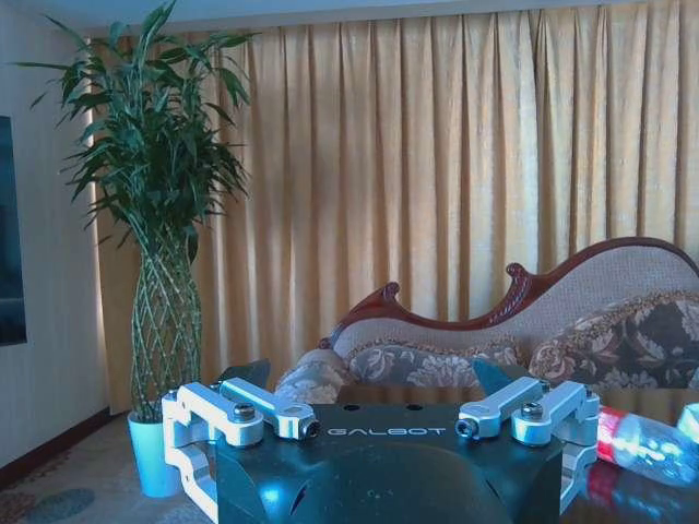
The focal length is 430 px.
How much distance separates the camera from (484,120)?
7.948ft

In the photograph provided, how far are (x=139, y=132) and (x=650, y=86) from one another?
2.65 metres

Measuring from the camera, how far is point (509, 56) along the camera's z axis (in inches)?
94.27

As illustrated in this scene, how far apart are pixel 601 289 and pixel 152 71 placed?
7.060 ft

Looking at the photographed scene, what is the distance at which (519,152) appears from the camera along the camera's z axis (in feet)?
7.90

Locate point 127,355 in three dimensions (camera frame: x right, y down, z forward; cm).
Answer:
(-140.5, 55.0, 267.5)

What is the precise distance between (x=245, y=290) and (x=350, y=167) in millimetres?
964

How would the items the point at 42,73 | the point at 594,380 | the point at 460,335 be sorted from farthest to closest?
the point at 42,73 > the point at 460,335 > the point at 594,380

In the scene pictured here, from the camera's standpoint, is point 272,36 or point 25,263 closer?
point 25,263

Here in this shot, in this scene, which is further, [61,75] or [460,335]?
[61,75]

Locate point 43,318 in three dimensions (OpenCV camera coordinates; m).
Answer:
(-1.617, 0.266, 2.233)

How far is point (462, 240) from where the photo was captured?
8.183 feet

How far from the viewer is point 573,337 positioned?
1683 mm

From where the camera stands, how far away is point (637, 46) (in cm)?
236.9

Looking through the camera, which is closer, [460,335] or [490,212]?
[460,335]

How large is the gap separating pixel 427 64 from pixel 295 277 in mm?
1442

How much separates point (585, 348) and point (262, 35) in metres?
2.35

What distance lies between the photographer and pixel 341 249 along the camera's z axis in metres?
2.56

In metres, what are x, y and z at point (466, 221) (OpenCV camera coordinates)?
(0.664, -0.269, 2.485)

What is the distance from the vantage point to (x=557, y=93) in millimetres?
2401

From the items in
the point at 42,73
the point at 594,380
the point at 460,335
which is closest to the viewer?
the point at 594,380

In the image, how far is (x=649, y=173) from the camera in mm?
2401

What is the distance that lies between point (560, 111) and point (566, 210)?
1.811ft
